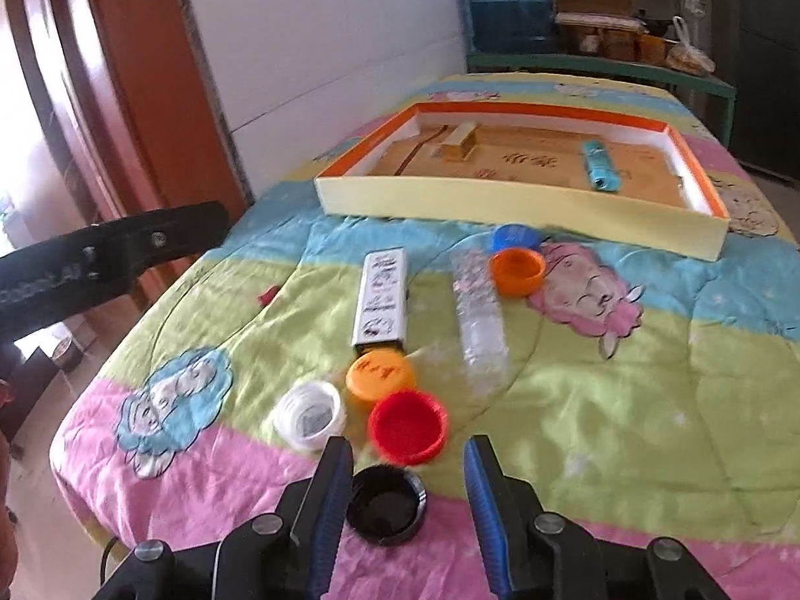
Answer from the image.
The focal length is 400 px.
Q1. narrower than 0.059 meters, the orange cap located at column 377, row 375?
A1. Yes.

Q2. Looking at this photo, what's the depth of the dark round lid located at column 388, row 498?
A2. 141 millimeters.

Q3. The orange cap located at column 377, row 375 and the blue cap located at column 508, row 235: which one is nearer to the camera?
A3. The orange cap.

